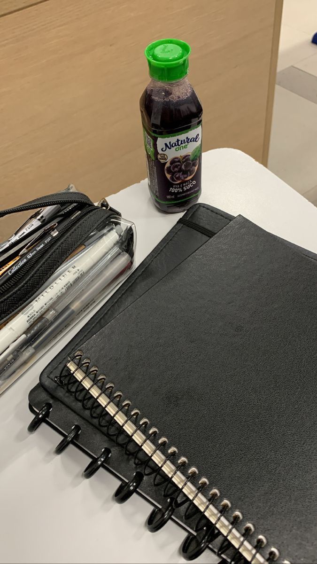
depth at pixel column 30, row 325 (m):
0.598
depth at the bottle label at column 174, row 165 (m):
0.657
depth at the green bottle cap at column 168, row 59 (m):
0.590
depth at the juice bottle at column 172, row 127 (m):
0.628
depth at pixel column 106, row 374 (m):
0.560
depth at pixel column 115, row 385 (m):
0.555
